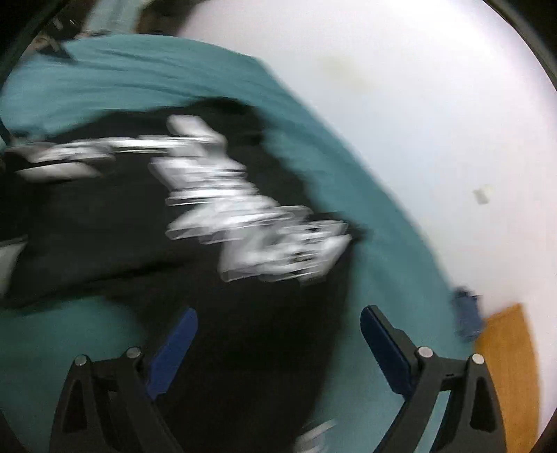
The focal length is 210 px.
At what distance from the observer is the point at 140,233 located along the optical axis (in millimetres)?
178

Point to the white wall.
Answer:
(418,104)

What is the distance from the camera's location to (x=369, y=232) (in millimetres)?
504

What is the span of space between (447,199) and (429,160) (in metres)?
0.195

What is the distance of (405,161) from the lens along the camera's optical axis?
2.498ft

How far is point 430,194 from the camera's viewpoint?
756 mm

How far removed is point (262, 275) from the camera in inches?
9.73

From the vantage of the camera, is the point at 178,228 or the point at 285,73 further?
the point at 285,73

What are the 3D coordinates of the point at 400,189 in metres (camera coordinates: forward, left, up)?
(0.827, -0.546, 0.220)

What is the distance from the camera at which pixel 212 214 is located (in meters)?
0.244

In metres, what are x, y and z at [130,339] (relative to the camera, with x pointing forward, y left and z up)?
(0.141, 0.131, -0.089)

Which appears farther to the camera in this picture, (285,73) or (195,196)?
(285,73)

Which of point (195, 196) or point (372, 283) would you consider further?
point (372, 283)

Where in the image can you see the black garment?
(104, 226)

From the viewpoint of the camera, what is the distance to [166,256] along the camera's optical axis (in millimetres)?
185

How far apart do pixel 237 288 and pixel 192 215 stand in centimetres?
9.5

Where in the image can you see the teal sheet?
(139, 76)

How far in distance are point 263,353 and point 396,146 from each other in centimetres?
92.2

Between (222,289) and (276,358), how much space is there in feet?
0.312

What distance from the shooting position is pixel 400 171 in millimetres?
793
